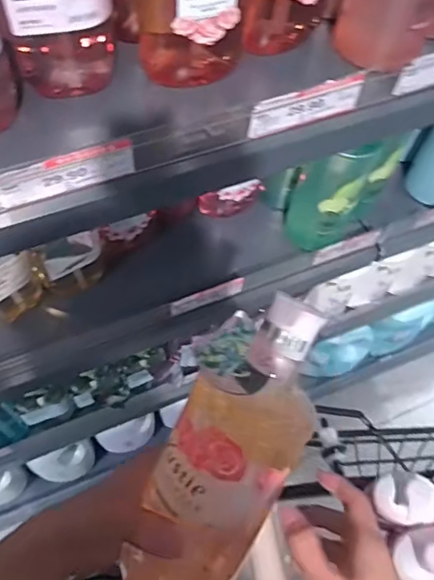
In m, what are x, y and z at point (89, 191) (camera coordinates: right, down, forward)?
(-0.100, -0.077, 0.387)

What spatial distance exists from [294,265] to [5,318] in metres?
0.392

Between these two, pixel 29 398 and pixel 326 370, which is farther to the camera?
pixel 326 370

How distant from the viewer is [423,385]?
1.523 m

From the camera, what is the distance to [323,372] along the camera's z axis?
1.259 meters

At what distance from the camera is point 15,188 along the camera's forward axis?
13.96 inches

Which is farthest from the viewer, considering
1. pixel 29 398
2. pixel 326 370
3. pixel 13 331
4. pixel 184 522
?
pixel 326 370

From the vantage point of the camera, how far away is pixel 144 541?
1.101ft

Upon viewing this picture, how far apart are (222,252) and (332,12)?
42.1cm

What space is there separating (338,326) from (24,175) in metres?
0.847

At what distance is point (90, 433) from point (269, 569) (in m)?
0.664

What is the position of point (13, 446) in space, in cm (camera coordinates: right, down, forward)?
(-35.4, 26.5, 91.4)

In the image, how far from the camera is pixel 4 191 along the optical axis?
1.153 feet

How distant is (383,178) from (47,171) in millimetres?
487

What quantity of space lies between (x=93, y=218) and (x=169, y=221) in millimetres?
332

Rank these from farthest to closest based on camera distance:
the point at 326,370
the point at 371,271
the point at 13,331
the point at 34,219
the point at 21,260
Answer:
the point at 326,370 → the point at 371,271 → the point at 13,331 → the point at 21,260 → the point at 34,219

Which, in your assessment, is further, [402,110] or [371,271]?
[371,271]

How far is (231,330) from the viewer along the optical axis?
1.120ft

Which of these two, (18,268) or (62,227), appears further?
(18,268)

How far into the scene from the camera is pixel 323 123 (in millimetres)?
433

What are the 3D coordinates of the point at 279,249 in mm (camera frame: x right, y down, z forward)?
(105, -72, 873)

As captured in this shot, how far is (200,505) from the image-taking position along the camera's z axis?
1.081ft

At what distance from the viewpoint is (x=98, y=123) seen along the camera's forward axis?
453 millimetres
